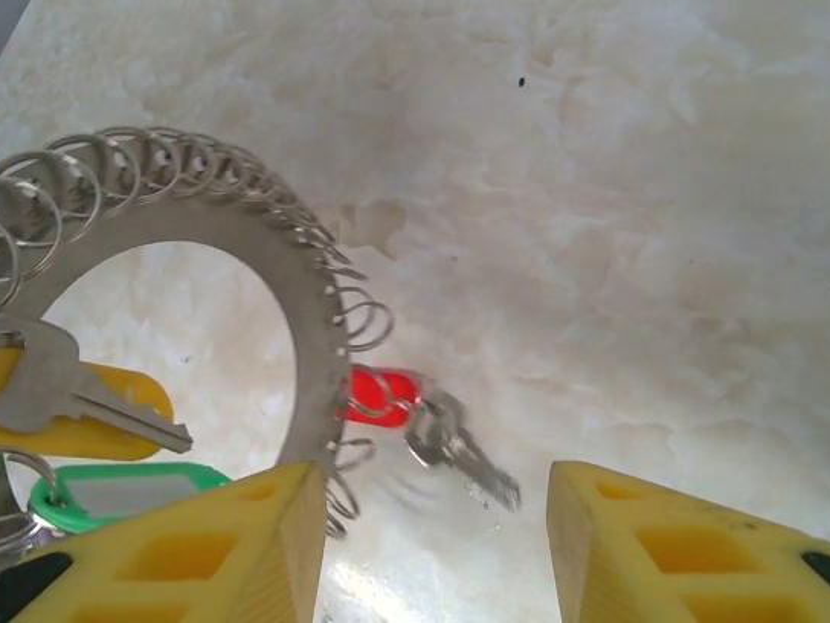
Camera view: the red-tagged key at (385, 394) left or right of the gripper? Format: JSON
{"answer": "left"}
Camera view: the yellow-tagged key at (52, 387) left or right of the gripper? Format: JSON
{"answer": "left"}
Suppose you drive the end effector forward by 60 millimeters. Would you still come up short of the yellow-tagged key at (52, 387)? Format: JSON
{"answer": false}
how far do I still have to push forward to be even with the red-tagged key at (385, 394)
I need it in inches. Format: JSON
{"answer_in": 5.2}
